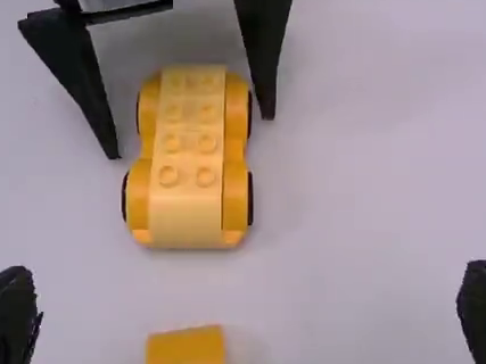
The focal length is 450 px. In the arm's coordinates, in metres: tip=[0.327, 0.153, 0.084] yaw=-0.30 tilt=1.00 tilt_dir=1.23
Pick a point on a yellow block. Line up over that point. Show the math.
Yellow block: pixel (186, 361)
Going straight down, the gripper lands at: (233, 343)
Offset right in the picture ≈ -0.019 m
Offset up in the picture ≈ -0.008 m
Picture right, in the arm's axes = (cos(yaw), sin(yaw)) = (cos(-0.30), sin(-0.30)) = (0.955, -0.296)
Picture up, in the arm's axes = (-sin(yaw), cos(yaw)) = (0.296, 0.955)
Move = offset right × picture right + offset up × picture up = -0.019 × (0.955, -0.296) + (-0.008) × (0.296, 0.955) = (-0.021, -0.002) m
Goal = tip + move = (0.327, 0.153) + (-0.021, -0.002) = (0.306, 0.151) m
Distance to move = √((-0.021)² + (-0.002)²) = 0.021 m
Lined up before the move (within 0.02 m)? 0.021 ≥ 0.02, so no
